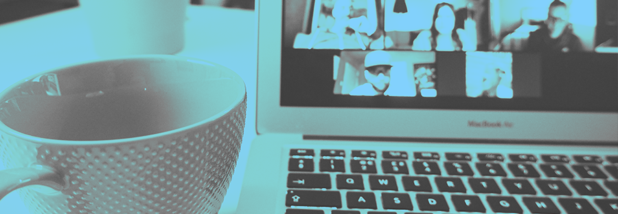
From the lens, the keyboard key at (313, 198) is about 246 mm away.
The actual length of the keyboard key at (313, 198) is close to 30 mm.
